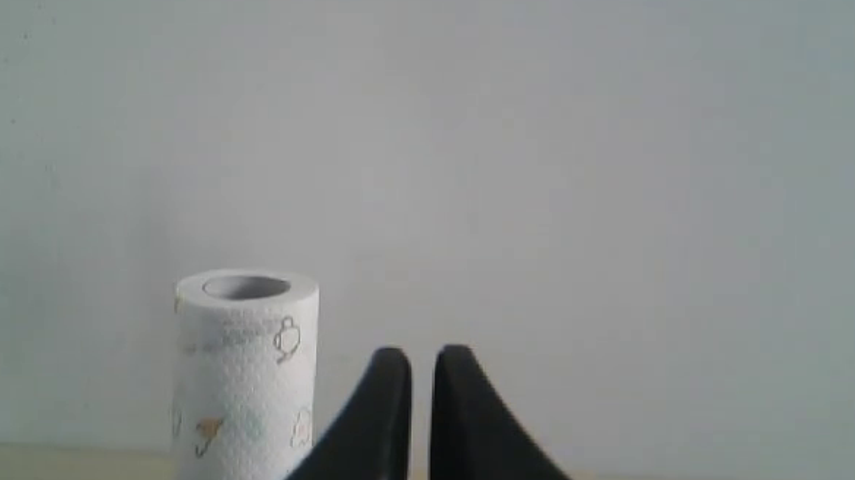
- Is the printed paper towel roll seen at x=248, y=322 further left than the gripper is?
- Yes
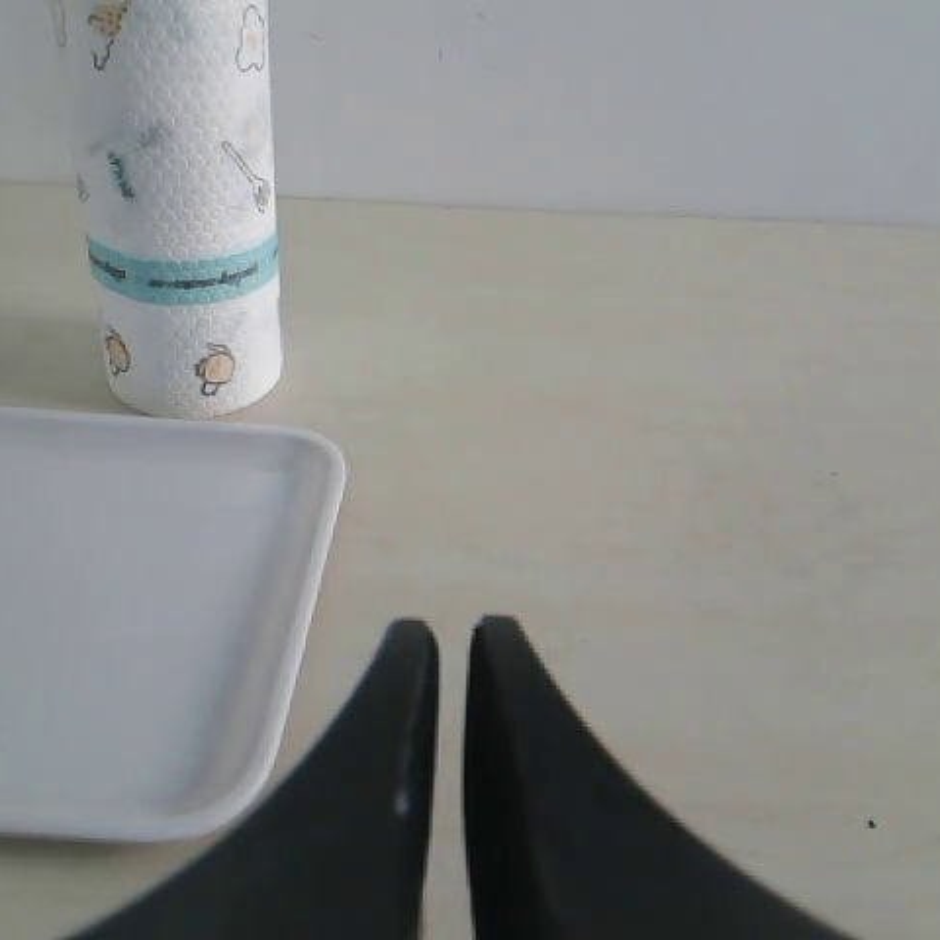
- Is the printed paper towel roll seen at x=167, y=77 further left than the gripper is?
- Yes
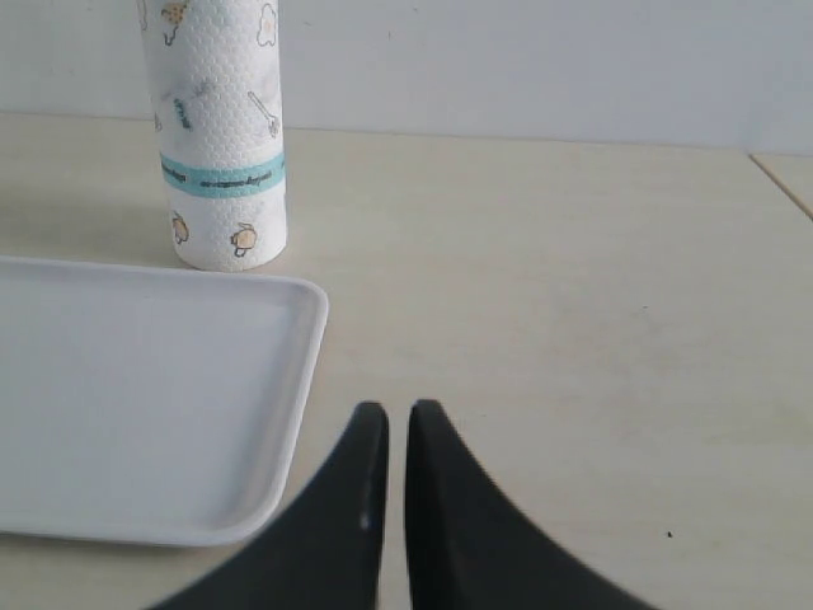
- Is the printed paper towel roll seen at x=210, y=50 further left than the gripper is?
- Yes
